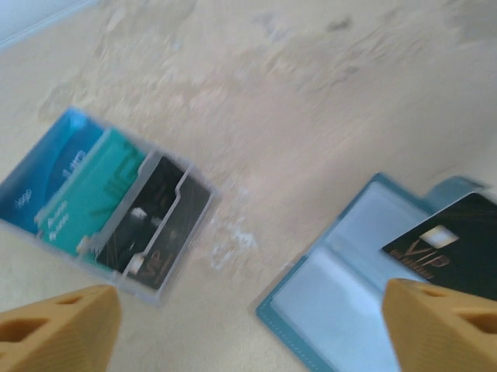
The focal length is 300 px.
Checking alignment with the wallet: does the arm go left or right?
right
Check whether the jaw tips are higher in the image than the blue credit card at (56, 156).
no
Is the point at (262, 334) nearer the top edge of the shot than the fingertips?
no
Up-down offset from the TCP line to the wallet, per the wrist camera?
10.6 cm down
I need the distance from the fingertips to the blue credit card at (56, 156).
19.9 cm
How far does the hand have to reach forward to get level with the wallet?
8.8 cm
